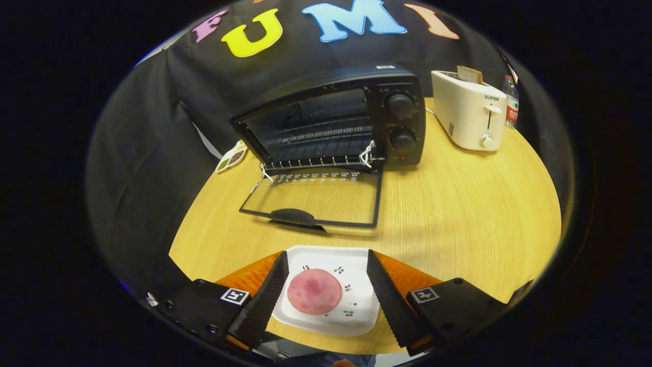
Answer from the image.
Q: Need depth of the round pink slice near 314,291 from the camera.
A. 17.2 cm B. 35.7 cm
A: A. 17.2 cm
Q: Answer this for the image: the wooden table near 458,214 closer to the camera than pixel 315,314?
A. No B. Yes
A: A. No
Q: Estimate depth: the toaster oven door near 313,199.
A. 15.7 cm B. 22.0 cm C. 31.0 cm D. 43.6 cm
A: C. 31.0 cm
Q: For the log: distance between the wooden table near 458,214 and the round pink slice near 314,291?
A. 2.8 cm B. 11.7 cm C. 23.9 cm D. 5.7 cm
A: C. 23.9 cm
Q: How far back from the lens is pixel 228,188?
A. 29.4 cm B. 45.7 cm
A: B. 45.7 cm
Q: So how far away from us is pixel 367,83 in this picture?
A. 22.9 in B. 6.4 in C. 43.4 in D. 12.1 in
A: B. 6.4 in
